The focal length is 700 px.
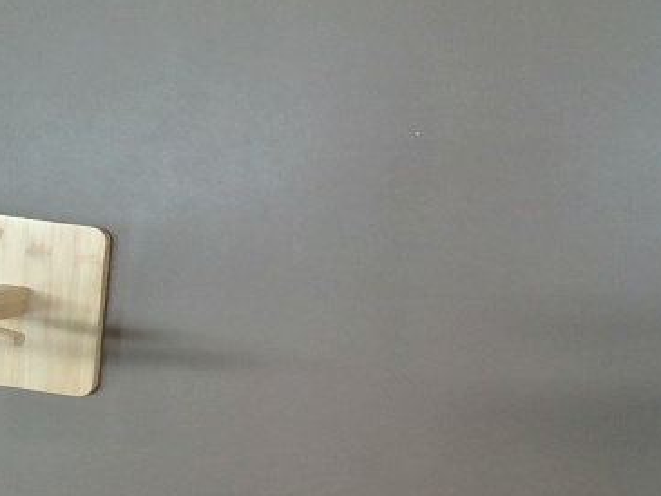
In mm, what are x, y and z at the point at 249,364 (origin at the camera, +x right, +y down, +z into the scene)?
(-75, 110, 657)

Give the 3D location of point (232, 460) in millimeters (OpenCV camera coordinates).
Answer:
(-92, 202, 661)

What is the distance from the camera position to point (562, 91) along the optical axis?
626 millimetres

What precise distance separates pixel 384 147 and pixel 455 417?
257 mm

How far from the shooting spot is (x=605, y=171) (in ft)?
2.048

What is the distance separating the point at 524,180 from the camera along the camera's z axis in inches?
24.82

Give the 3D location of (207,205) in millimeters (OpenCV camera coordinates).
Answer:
(-112, -38, 656)

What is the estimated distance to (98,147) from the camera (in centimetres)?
66.3

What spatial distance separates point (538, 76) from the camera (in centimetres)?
62.7

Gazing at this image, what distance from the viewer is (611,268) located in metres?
0.626

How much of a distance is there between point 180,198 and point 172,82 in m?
0.105

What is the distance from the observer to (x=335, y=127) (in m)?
0.644

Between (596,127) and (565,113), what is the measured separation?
31mm

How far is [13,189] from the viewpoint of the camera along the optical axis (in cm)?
67.1

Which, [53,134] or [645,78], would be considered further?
[53,134]

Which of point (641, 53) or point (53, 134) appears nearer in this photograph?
point (641, 53)

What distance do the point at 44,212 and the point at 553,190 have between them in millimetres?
469

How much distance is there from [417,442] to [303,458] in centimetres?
10.9

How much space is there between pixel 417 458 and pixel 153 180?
35.7cm

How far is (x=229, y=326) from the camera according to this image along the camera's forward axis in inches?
25.88
